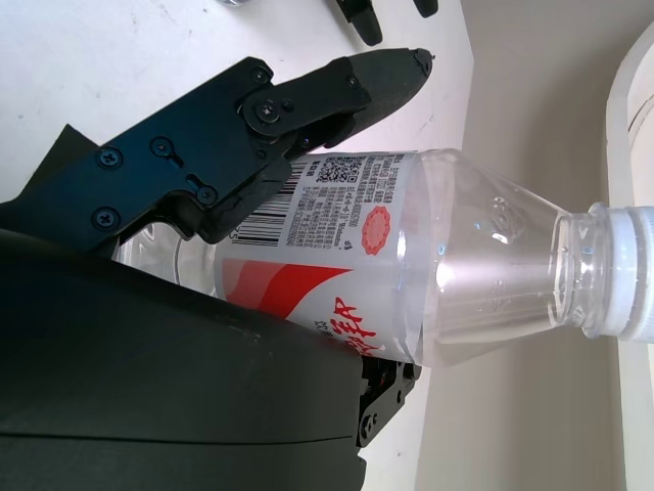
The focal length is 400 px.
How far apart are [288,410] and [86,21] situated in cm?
19.8

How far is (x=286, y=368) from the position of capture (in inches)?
2.92

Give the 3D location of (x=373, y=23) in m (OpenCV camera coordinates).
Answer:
(0.037, -0.220, 0.393)

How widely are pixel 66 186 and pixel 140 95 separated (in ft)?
0.54

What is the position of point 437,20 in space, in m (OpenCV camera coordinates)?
(0.165, -0.364, 0.644)

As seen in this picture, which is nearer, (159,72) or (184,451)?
(184,451)

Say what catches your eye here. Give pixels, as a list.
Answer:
- bottle [409, 247]

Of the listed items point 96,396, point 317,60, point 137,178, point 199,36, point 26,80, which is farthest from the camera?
point 317,60

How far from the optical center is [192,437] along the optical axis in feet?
0.20

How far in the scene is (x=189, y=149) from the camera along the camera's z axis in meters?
0.07

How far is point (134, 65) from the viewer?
0.660 feet

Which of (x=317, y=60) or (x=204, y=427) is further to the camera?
(x=317, y=60)

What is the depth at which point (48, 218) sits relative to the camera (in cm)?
6.4

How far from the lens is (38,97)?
165 millimetres

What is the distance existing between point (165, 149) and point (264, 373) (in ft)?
0.14

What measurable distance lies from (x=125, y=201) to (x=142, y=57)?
17.4 centimetres

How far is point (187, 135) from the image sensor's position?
76mm

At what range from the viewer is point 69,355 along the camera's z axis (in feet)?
0.16
